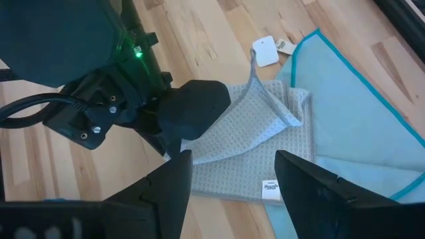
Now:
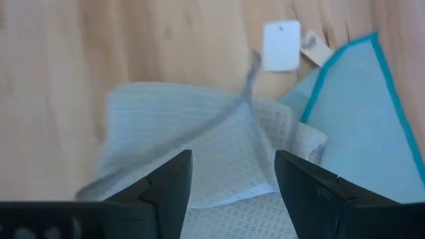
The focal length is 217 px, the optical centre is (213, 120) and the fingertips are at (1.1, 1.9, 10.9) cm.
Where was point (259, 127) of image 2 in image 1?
[267, 90]
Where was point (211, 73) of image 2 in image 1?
[228, 76]
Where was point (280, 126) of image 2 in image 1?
[277, 90]
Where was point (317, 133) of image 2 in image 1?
[302, 90]
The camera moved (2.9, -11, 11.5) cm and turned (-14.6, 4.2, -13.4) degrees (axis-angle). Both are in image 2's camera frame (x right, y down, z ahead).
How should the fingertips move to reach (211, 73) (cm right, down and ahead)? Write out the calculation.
In image 1: (228, 76)
Lens distortion: small
With the camera's turn undone = (228, 76) rotated by (14.6, -4.2, 13.4) degrees = (230, 18)
Shift in y = 18 - 73 = -55 px
Pixels from centre = 18 - 120 = -102 px
Depth = (focal length × move down - pixels from centre × move ahead) / shift = (217 × (-11) - (-102) × 11.5) / (-55) = (-2387 - (-1173)) / (-55) = -1214 / (-55) = 22.1 cm
Right of the camera = (x - centre x) × depth / focal length = (211 - 213) × 22.1 / 217 = -0.2 cm
Down from the camera = (y - centre y) × depth / focal length = (73 - 120) × 22.1 / 217 = -4.8 cm
Offset = (right, down, depth) - fingertips = (-0.2, -4.8, 22.1) - (1.1, 1.9, 10.9) = (-1.3, -6.7, 11.2) cm
Would closing now pinch that exact spot? no
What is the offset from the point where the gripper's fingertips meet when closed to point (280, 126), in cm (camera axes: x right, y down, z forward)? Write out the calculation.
In image 1: (277, 90)
Lens distortion: small
With the camera's turn undone = (277, 90) rotated by (14.6, -4.2, 13.4) degrees = (275, 47)
Shift in y = 47 - 126 = -79 px
Pixels from centre = 47 - 120 = -73 px
Depth = (focal length × move down - pixels from centre × move ahead) / shift = (217 × (-11) - (-73) × 11.5) / (-79) = (-2387 - (-839.5)) / (-79) = -1547.5 / (-79) = 19.6 cm
Right of the camera = (x - centre x) × depth / focal length = (280 - 213) × 19.6 / 217 = 6.1 cm
Down from the camera = (y - centre y) × depth / focal length = (126 - 120) × 19.6 / 217 = 0.5 cm
Offset = (right, down, depth) - fingertips = (6.1, 0.5, 19.6) - (1.1, 1.9, 10.9) = (5.0, -1.4, 8.7) cm
Would closing now pinch that exact spot? no
